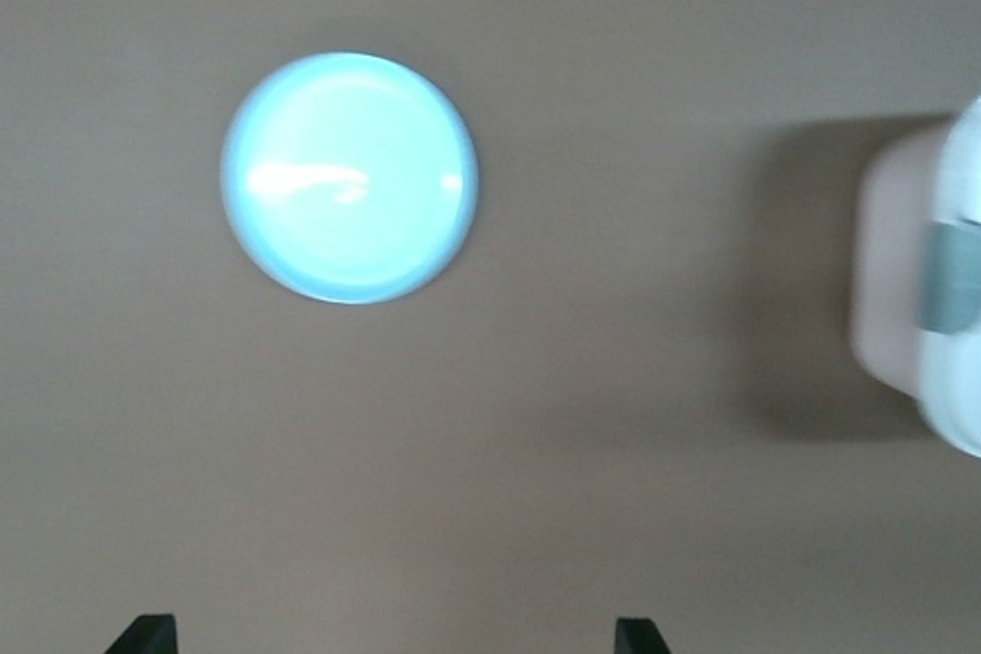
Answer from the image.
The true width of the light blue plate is 196mm.
